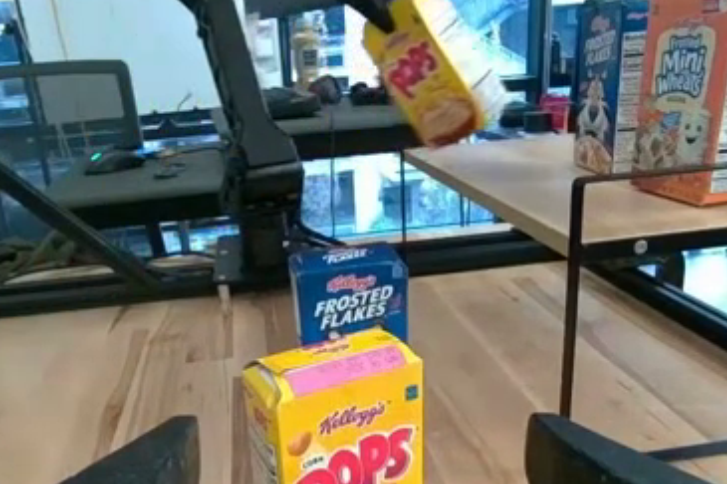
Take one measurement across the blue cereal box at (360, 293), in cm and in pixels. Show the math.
Actual size ≈ 7.5 cm
Edge pixels: (292, 296), (404, 292)
Size in pixels = √((404 − 292)² + (296 − 292)²) = 112 px
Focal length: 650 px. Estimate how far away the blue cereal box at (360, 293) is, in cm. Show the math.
Distance = focal length × actual size / size in pixels = 650 × 7.5 / 112 = 43.5 cm
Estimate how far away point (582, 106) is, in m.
0.521
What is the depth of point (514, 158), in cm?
60.3
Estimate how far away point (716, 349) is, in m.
0.535
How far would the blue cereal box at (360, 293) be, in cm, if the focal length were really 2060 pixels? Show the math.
Distance = focal length × actual size / size in pixels = 2060 × 7.5 / 112 = 137.9 cm
